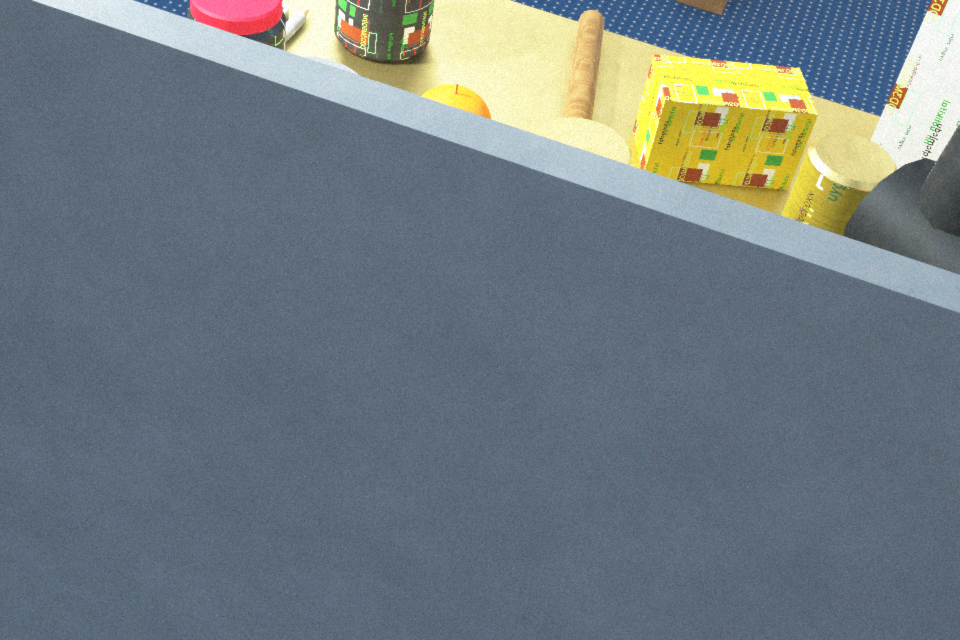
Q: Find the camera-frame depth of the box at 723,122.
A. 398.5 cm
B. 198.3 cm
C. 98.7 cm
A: C.
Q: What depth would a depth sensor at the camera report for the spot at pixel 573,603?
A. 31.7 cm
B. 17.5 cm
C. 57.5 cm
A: C.
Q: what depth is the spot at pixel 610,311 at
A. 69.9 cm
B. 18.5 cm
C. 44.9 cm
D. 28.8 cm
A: C.
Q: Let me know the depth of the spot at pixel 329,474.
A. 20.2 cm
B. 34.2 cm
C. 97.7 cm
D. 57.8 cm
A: D.
